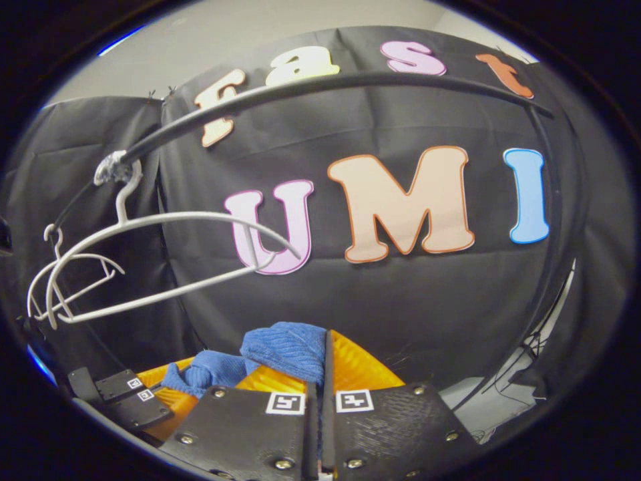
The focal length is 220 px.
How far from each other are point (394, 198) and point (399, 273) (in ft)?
0.742

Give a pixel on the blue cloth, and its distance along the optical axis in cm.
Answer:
(282, 347), 10.4 cm

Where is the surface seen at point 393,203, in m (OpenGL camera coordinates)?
(0.182, 0.105, -0.501)

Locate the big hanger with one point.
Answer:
(169, 257)

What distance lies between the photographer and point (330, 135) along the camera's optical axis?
0.507m

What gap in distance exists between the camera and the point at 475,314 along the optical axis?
0.478 metres

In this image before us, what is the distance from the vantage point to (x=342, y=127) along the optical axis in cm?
49.0

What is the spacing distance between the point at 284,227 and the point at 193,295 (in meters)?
0.503

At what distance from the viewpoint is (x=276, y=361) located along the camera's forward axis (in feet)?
0.309

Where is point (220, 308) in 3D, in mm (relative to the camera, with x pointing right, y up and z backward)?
(-373, -285, -695)

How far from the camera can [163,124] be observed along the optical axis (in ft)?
2.169

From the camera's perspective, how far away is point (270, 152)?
58.4 centimetres

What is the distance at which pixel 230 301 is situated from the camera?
2.227ft

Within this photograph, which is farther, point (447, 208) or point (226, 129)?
point (226, 129)

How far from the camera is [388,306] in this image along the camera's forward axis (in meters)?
0.562

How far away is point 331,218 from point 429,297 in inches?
14.74

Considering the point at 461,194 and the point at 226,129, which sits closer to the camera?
the point at 461,194

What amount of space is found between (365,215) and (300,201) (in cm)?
18.8

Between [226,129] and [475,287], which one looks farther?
[226,129]
